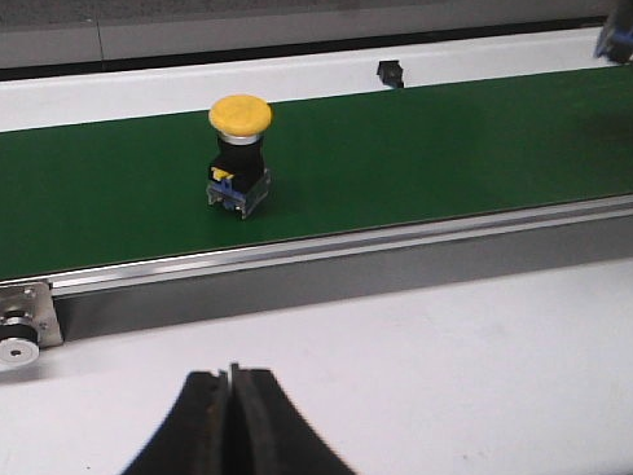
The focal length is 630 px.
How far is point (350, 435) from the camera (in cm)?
39.4
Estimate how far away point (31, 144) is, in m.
0.47
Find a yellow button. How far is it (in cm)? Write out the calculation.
Location: (238, 114)
Edges: (209, 115), (271, 115)
Size in the image = 271 − 209 = 62 px
Actual size ≈ 3.7 cm
Distance = focal length × actual size / size in the image = 630 × 3.7 / 62 = 37.6 cm
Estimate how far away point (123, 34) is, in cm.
63.6
